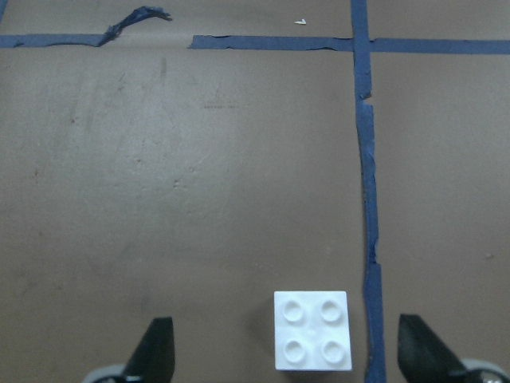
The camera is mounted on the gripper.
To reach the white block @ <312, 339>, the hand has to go right.
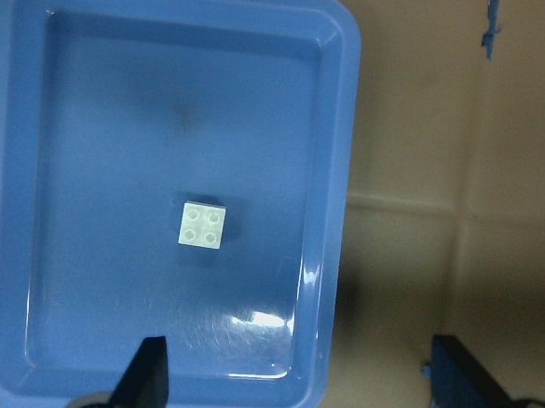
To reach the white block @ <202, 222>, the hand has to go left.
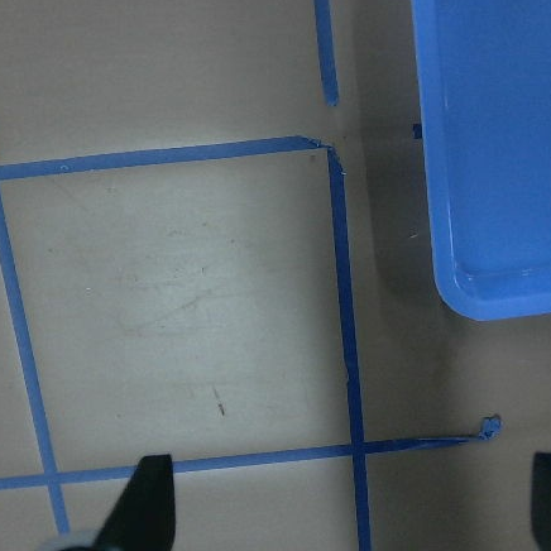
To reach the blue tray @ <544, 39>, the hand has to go right.
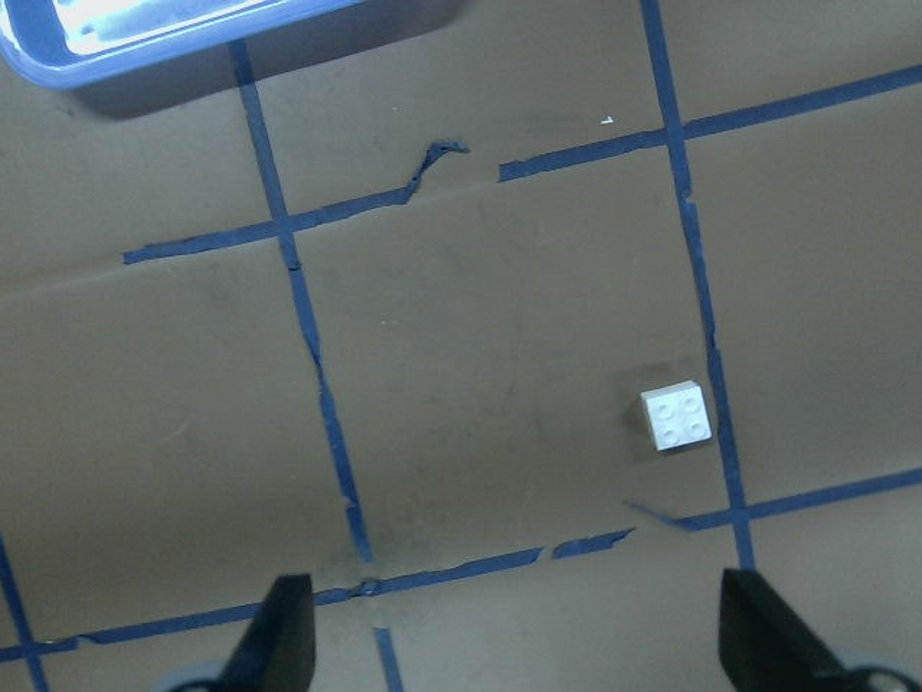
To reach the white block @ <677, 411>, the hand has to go right.
